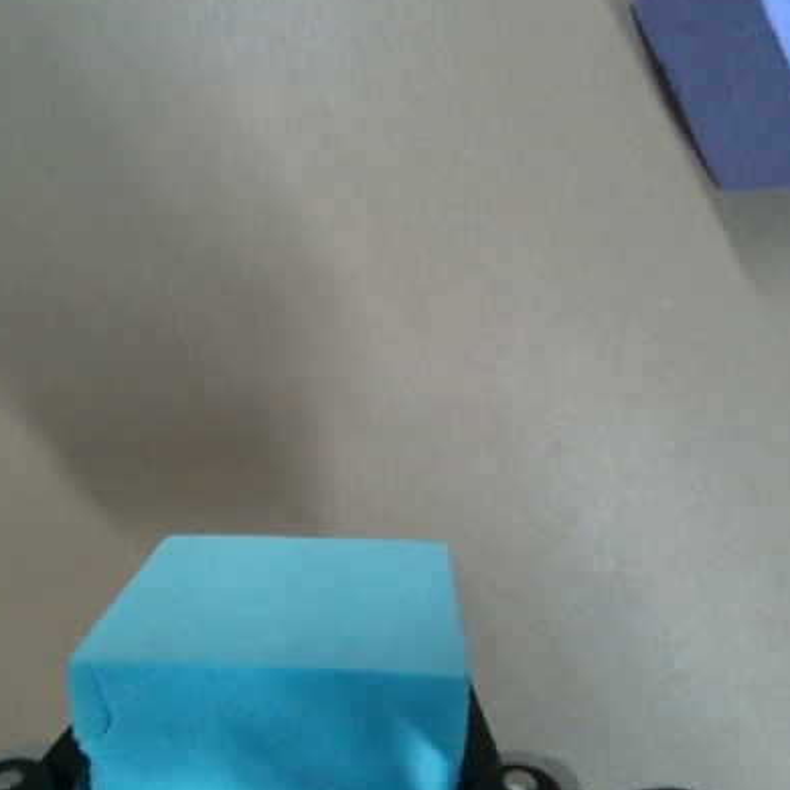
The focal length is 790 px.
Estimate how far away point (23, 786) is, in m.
0.111
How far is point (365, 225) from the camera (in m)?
0.229
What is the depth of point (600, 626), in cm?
26.0
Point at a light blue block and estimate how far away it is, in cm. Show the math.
Position in the image: (268, 689)
Edge pixels: (73, 724), (464, 724)
Span in pixels = 464 - 73 = 391 px
Actual span ≈ 5.9 cm
Depth = focal length × actual span / span in pixels = 790 × 5.9 / 391 = 11.9 cm
